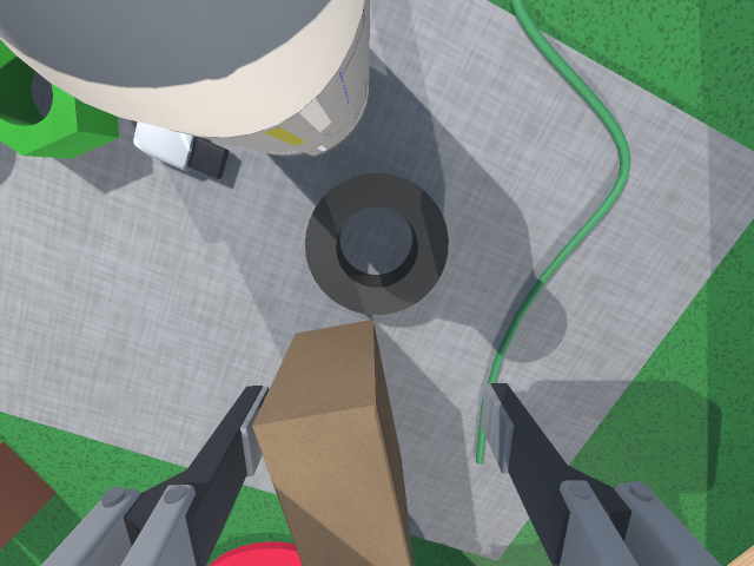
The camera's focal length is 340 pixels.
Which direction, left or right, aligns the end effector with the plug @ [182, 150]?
left
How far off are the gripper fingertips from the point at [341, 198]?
8.2 cm
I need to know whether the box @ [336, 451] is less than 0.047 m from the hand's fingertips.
yes
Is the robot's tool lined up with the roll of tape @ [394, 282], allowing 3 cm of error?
no
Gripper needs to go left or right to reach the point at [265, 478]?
left
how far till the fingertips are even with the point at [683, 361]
4.0 cm
